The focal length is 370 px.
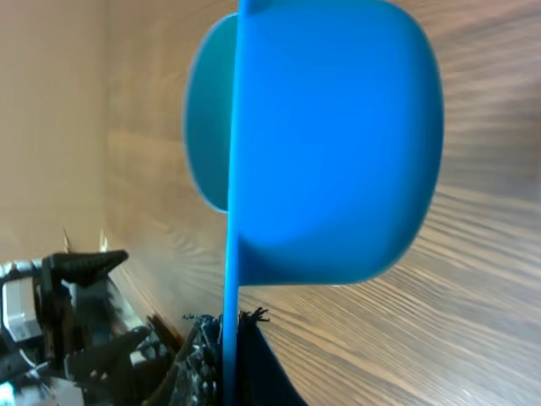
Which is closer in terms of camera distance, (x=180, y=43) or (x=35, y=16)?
(x=180, y=43)

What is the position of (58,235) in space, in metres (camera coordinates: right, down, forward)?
(-0.598, 0.090, 0.974)

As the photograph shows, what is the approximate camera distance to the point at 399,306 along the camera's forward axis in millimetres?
306

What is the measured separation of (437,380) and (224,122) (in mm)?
297

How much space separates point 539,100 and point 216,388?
252mm

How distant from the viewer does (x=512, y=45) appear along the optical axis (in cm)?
23.7

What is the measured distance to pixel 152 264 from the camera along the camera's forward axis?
29.77 inches

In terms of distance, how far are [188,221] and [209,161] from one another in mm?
251

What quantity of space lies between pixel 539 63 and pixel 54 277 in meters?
0.448

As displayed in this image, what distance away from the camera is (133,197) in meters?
0.843

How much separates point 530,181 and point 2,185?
1042mm

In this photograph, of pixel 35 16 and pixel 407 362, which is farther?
pixel 35 16

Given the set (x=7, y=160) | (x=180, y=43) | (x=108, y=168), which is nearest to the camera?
(x=180, y=43)

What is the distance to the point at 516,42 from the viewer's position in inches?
9.27

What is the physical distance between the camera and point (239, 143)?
3.24 inches

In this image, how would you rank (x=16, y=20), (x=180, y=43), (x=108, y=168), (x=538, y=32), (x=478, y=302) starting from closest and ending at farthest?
(x=538, y=32) → (x=478, y=302) → (x=180, y=43) → (x=16, y=20) → (x=108, y=168)

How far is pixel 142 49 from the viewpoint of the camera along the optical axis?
754 mm

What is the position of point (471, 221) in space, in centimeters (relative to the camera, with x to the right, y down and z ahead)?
(13.5, 1.3, 26.0)

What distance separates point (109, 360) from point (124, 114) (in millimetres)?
678

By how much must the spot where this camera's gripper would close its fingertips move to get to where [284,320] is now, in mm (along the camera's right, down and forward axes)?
(24, 100, 326)

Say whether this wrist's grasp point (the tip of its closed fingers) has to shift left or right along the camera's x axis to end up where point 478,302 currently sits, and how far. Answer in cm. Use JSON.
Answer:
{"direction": "right", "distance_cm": 14.8}

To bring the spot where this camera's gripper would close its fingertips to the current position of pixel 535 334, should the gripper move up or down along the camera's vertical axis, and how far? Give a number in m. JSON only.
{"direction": "down", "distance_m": 0.045}

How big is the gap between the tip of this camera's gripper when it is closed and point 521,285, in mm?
219

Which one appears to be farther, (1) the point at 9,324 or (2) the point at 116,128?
(2) the point at 116,128

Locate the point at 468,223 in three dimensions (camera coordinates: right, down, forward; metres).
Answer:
(0.134, 0.014, 0.262)

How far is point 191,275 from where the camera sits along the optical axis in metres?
0.611

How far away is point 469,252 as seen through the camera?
0.861ft
